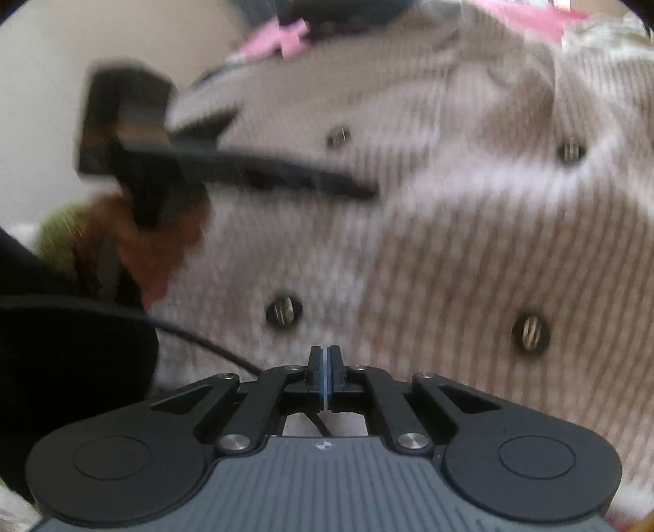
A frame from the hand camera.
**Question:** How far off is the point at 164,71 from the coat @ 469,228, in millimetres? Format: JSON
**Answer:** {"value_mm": 1485}

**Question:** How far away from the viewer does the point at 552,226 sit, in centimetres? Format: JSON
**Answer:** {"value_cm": 16.8}

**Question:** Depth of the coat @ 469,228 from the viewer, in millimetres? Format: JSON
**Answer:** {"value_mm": 190}

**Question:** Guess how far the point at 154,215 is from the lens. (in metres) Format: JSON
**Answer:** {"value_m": 0.178}

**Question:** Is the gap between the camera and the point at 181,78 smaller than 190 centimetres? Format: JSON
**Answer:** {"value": true}

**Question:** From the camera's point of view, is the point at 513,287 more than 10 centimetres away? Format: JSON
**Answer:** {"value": true}

